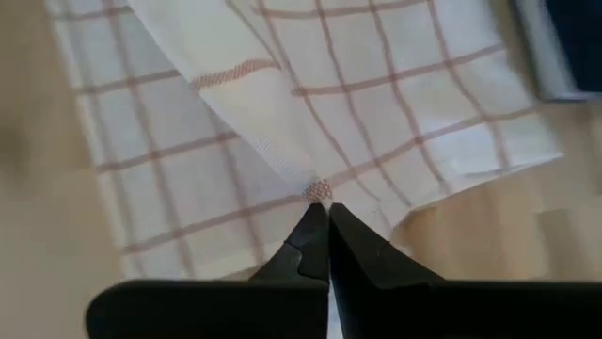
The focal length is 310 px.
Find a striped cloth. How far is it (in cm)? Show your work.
Location: (364, 108)
Edge pixels: (87, 139), (552, 139)
Apparent size = 552 - 87 = 465 px
Actual size ≈ 40.2 cm
Depth = focal length * actual size / apparent size = 310 * 40.2 / 465 = 26.8 cm
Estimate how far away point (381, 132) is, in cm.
26.3
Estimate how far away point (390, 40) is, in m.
0.274
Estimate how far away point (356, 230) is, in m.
0.082
